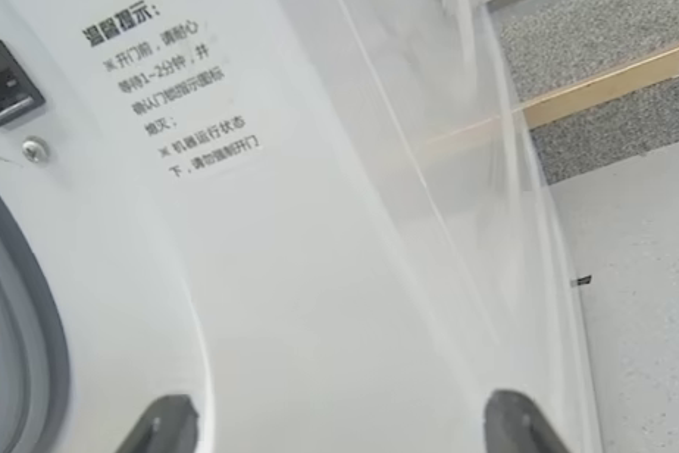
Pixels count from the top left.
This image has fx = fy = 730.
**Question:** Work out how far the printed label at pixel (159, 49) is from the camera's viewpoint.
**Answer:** 18.6 cm

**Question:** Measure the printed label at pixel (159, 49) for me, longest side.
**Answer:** 4.8 cm

